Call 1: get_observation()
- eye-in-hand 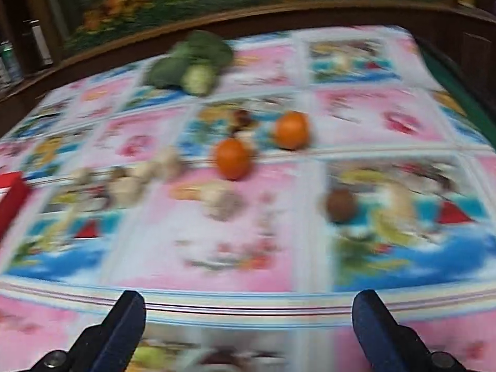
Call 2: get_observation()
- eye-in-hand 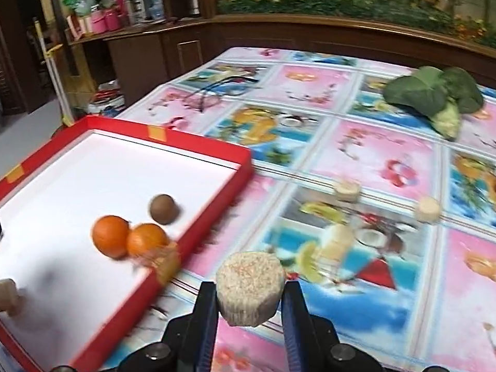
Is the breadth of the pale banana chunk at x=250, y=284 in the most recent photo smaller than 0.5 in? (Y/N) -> N
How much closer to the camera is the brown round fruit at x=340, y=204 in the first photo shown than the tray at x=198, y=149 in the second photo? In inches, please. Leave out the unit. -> 5.0
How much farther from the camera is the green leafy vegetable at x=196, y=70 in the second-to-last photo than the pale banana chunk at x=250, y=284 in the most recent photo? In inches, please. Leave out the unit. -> 11.1
